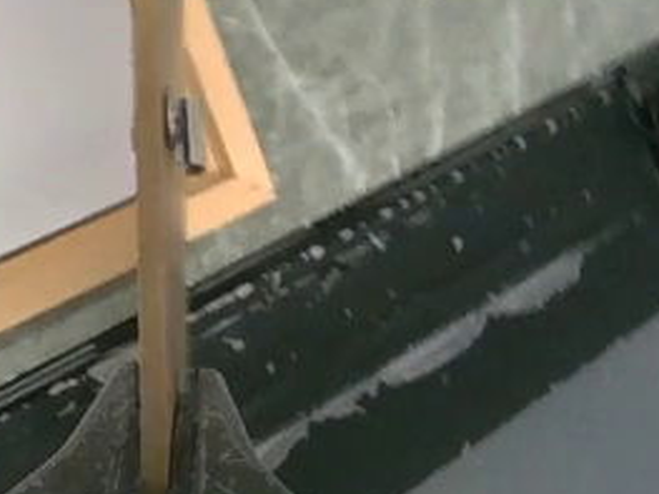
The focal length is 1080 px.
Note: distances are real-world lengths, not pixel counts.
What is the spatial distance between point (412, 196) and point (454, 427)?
4.13 inches

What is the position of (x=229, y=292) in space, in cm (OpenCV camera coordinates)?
(-4.1, 1.8, 43.5)

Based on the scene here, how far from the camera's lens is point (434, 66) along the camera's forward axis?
1.605 ft

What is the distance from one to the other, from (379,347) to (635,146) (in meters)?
0.178

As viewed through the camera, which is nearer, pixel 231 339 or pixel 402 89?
pixel 231 339

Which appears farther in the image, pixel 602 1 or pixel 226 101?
pixel 602 1

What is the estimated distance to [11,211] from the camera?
38.4 centimetres

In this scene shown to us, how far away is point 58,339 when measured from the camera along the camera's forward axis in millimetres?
398

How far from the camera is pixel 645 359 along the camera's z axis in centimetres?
55.7

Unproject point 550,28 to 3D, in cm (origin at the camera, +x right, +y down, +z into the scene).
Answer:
(10.3, -10.3, 52.5)

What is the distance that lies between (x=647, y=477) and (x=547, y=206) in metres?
0.150

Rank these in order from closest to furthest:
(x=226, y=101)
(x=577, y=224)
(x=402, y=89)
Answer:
(x=226, y=101) → (x=402, y=89) → (x=577, y=224)

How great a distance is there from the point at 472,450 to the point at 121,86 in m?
0.228

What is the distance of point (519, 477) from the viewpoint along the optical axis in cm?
51.3

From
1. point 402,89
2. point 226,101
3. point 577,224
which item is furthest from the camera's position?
point 577,224

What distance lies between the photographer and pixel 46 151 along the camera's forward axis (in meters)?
0.391

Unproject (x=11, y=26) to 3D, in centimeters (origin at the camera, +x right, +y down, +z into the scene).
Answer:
(-11.6, -8.0, 38.5)

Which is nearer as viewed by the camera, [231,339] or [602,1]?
[231,339]

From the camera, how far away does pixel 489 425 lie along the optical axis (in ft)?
1.649

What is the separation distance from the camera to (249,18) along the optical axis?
43.8 cm

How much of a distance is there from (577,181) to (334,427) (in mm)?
175

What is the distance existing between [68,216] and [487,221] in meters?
0.200

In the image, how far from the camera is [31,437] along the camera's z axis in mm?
391
